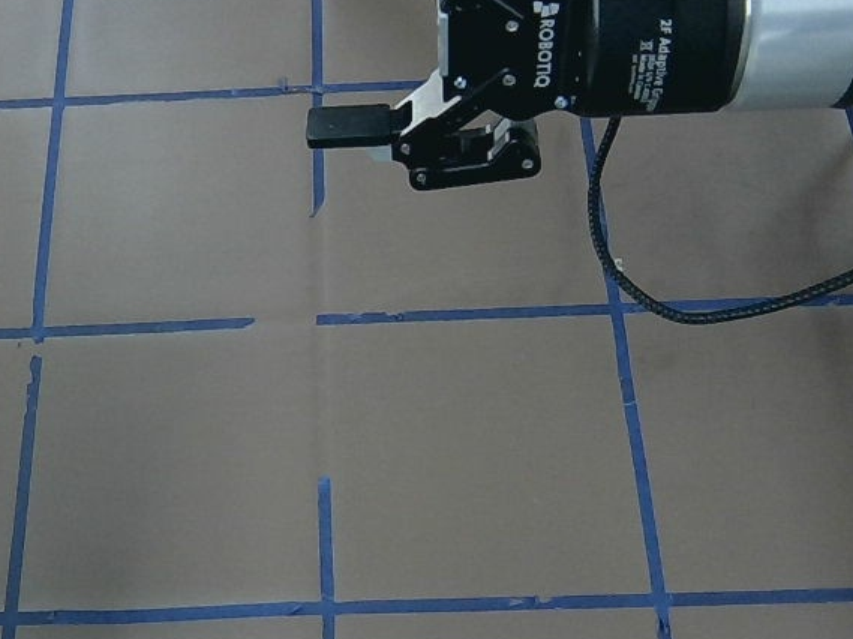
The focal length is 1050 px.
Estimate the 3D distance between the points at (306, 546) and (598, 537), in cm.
22.3
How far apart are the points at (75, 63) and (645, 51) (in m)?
0.722
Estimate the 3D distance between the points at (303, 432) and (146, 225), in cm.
24.2
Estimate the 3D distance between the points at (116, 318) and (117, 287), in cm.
2.9
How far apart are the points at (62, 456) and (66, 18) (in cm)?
45.5
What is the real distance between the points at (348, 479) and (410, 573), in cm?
8.7
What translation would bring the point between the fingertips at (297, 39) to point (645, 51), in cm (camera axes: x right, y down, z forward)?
13.1, 1.7, -4.5
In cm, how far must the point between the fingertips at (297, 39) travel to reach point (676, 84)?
15.3
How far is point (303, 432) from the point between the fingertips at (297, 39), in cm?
45.2
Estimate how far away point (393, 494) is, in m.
0.821
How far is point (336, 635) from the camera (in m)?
0.774
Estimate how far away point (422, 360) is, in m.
0.864
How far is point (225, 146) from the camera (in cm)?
96.1
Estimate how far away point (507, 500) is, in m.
0.807
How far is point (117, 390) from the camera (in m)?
0.867
